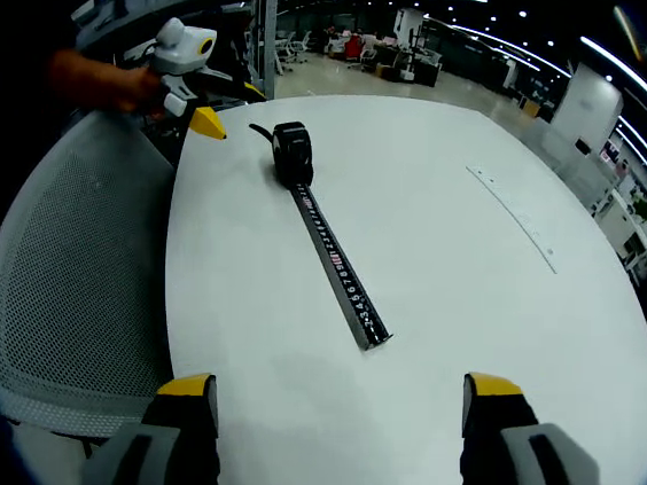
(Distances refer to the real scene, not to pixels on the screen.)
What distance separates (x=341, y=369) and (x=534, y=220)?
0.493m

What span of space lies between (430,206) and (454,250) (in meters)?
0.086

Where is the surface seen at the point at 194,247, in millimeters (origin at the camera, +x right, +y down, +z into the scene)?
(-166, 3, 281)

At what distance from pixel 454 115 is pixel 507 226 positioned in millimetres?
595

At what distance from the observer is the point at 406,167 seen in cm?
41.7

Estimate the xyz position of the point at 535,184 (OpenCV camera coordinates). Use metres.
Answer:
(0.597, -0.188, 0.484)

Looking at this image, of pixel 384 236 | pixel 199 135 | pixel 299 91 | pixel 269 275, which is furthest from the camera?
pixel 299 91

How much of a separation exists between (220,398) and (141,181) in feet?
1.069

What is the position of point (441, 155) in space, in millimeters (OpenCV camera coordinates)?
(256, -200, 471)

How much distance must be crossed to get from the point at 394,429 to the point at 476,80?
286.21 inches

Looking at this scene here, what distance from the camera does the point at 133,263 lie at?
229mm

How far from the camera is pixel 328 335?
22.3 cm

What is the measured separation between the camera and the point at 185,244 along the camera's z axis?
28.2 centimetres

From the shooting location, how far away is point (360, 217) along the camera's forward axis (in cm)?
32.5

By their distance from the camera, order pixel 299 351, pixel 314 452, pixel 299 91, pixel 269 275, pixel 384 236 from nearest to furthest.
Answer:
pixel 314 452 < pixel 299 351 < pixel 269 275 < pixel 384 236 < pixel 299 91

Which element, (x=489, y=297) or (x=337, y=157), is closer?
(x=489, y=297)

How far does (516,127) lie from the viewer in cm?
340.2

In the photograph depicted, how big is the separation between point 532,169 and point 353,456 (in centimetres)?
89.3

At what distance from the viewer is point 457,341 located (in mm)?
219

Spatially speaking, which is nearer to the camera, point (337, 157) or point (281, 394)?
point (281, 394)

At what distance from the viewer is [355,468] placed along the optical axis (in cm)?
14.1

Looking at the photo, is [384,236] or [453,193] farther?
[453,193]

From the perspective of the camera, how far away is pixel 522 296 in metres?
0.256
